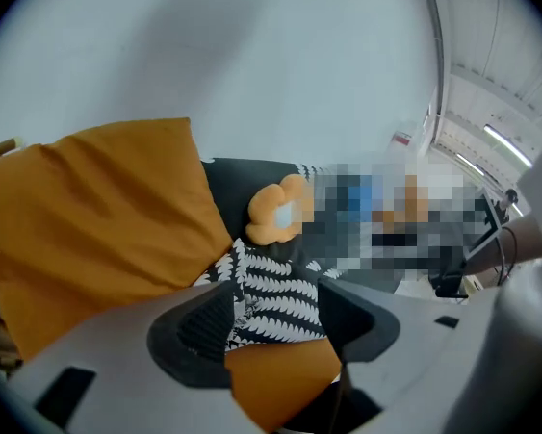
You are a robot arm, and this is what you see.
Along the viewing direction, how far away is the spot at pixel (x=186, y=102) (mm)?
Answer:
276
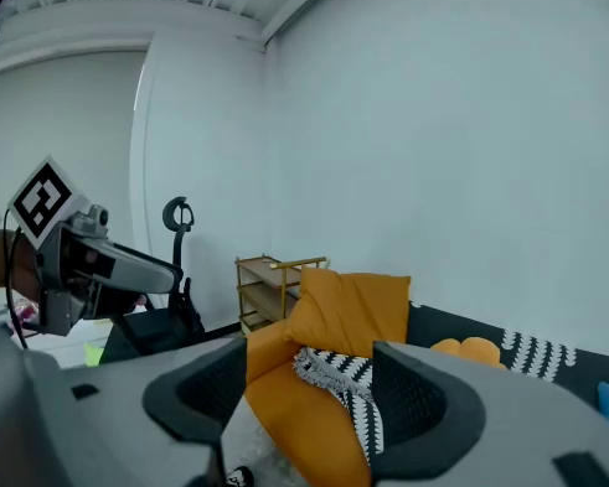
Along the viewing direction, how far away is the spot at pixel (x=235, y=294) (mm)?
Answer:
1511
